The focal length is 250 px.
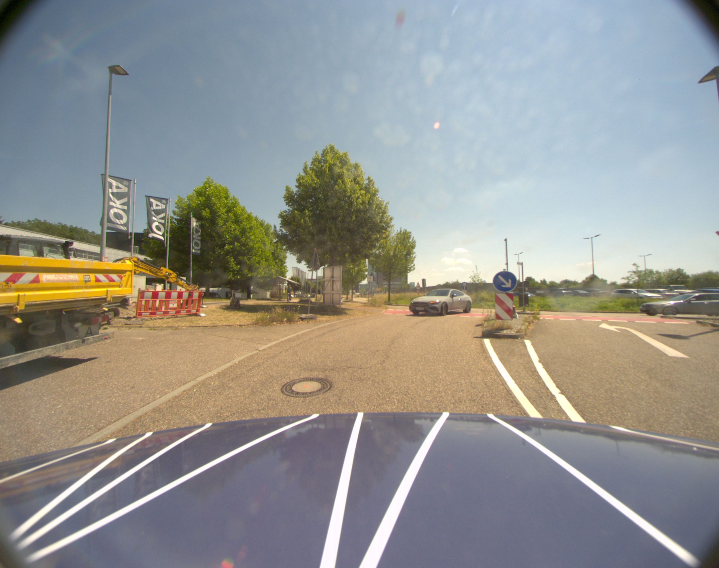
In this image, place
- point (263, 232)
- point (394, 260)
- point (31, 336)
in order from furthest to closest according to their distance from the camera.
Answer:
point (394, 260), point (263, 232), point (31, 336)

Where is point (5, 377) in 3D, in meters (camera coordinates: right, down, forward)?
(-4.77, 1.22, 3.39)

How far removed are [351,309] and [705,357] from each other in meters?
14.9

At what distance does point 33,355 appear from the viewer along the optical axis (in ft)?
14.2

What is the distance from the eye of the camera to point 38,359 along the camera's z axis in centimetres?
437

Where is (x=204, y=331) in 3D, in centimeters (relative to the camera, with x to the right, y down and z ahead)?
(-505, 143, 813)

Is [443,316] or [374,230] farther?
[374,230]

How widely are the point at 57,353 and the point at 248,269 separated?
1969 cm

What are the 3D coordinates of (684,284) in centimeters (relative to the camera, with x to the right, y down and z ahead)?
(9359, -63, 7304)

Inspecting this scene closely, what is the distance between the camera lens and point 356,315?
13.5 metres

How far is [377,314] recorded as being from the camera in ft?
56.2

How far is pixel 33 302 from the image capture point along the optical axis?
351 centimetres

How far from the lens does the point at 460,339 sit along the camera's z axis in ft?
26.8

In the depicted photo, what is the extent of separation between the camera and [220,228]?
21.3m

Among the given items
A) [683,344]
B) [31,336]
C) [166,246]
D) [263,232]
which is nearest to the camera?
[31,336]

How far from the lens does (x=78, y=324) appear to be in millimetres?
4639

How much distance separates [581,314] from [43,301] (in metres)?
31.7

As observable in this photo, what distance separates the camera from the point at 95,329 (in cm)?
475

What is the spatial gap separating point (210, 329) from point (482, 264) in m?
8.79

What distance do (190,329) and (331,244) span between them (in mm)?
7524

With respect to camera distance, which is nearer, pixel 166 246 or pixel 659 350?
pixel 659 350

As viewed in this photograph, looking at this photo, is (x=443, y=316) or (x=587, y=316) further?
(x=587, y=316)

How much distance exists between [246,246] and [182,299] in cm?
1404
